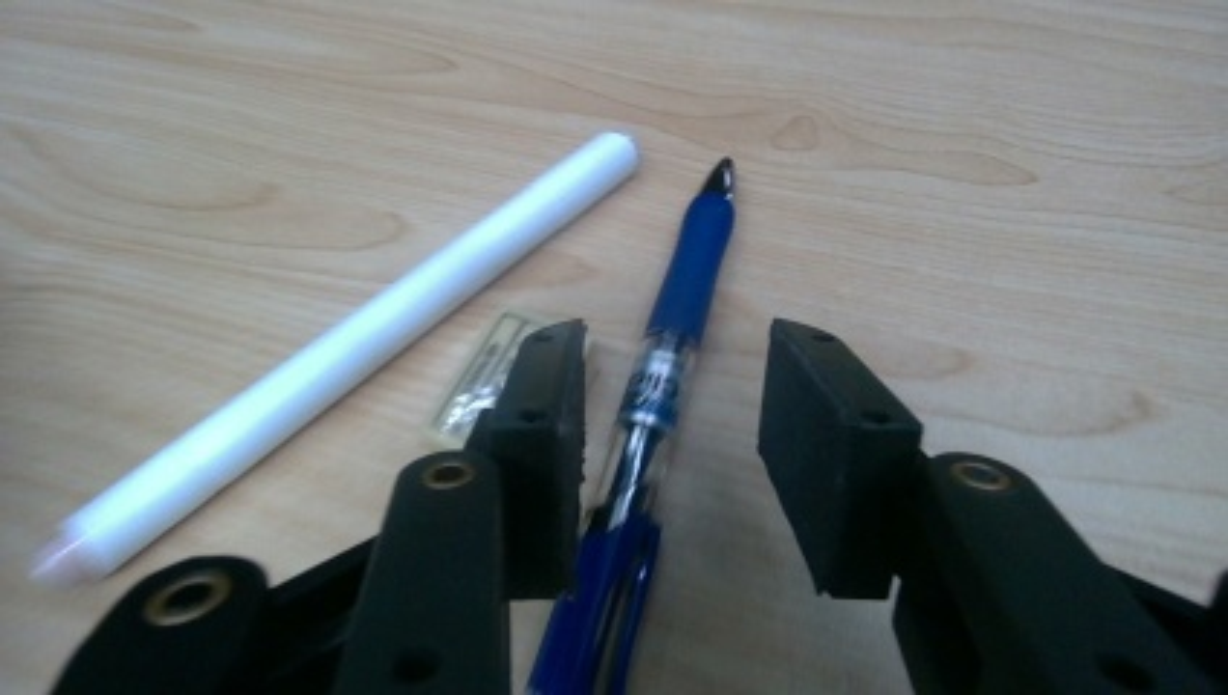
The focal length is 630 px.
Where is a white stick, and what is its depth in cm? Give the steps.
Position in the image: (360, 348)
Edge pixels: (43, 579), (629, 140)
Span in the image = √((629 − 43)² + (579 − 140)²) = 732 px
Actual span ≈ 14.5 cm
Depth = focal length × actual span ÷ span in the image = 630 × 14.5 ÷ 732 = 12.5 cm
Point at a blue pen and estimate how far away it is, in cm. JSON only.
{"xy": [673, 331], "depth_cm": 12.8}
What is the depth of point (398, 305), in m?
0.13
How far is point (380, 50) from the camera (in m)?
0.20
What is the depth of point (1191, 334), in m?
0.13
